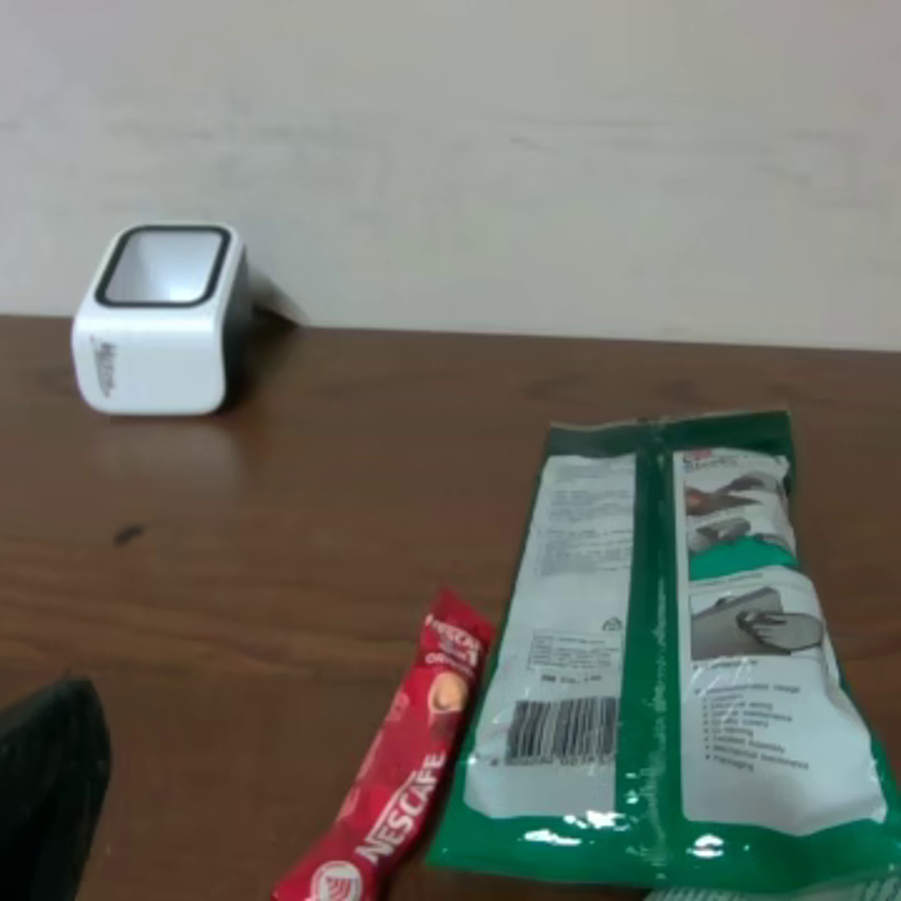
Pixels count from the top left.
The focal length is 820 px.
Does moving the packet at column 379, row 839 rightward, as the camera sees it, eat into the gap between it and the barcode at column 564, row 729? yes
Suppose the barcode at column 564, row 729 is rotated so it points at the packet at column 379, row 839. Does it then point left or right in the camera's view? left
